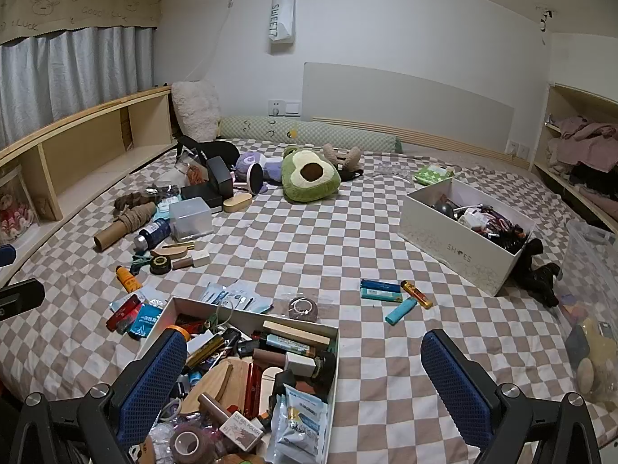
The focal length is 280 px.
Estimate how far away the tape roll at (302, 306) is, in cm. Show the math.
Physical size ≈ 4.8 cm
Opposite edges: (288, 306), (317, 310)
Apparent size = √((317 − 288)² + (310 − 306)²) = 29 px
Depth = focal length × physical size / apparent size = 280 × 4.8 / 29 = 46.3 cm
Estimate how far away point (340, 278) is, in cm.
54.9
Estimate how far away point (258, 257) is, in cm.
59.3
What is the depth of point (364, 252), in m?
0.622
